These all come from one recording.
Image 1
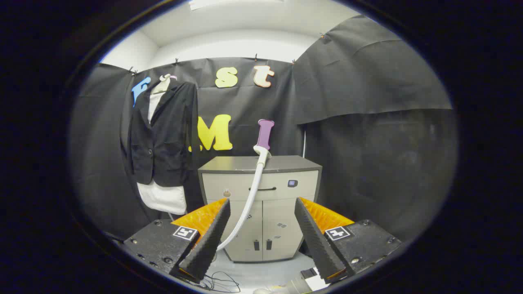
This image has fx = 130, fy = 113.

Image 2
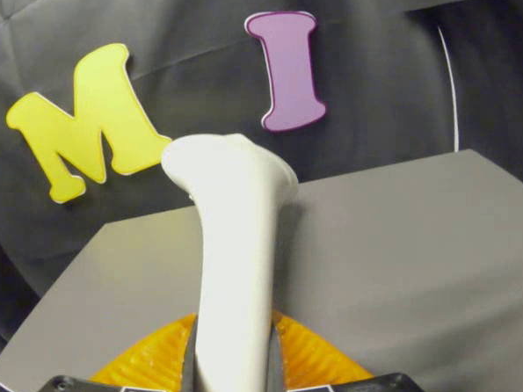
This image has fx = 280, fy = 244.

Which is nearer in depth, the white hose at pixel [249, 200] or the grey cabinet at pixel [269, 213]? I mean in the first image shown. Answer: white hose
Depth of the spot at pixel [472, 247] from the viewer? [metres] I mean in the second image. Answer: 0.13
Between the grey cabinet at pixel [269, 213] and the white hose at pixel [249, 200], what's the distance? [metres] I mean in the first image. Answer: 0.20
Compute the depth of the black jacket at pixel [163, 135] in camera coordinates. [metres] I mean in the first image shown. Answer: 0.48
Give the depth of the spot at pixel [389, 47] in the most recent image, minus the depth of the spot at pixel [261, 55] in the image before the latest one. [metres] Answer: -0.49
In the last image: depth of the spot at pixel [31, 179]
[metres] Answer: 0.55
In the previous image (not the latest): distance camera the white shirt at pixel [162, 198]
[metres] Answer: 0.45
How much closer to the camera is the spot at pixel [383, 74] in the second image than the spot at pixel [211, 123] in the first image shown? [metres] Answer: 0.49
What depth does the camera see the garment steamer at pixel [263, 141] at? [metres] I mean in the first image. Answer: 1.07
